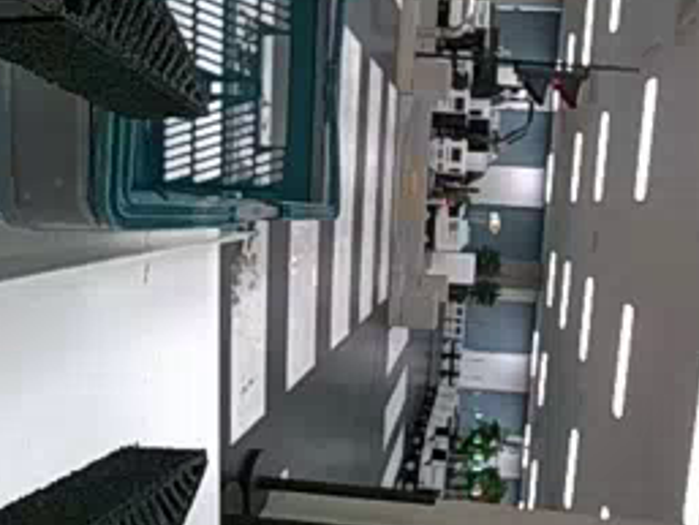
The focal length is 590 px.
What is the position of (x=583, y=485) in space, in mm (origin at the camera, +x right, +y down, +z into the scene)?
(3140, 3009, 7495)

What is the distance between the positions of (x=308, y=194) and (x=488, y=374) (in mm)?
11247

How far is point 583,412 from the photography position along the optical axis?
7838 mm

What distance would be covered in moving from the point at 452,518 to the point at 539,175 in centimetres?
921.8

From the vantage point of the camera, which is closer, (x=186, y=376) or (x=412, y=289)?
(x=186, y=376)

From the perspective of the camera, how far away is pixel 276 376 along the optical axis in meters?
3.151

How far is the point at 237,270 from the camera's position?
2584mm

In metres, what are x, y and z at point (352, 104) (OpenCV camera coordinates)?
(0.035, -1.158, 4.411)

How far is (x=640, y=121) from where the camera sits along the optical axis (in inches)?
246.11

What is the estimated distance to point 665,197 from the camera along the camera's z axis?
16.914ft

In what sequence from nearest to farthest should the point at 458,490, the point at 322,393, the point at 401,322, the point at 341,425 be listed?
the point at 322,393 < the point at 341,425 < the point at 401,322 < the point at 458,490

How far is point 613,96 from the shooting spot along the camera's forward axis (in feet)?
24.498

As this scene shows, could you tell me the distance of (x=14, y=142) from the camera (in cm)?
20.2

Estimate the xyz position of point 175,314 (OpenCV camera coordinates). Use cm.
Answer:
(-16.2, 5.0, 58.0)

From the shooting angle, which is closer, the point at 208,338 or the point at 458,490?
the point at 208,338

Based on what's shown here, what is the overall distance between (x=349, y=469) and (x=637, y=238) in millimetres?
3826

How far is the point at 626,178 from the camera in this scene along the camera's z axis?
6710mm

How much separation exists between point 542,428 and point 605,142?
198.31 inches

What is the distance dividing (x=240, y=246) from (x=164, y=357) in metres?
2.070

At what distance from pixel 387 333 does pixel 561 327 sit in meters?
4.192

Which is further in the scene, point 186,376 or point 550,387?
point 550,387

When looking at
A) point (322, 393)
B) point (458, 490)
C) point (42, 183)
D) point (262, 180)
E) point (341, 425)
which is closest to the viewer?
point (42, 183)

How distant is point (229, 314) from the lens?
8.296ft
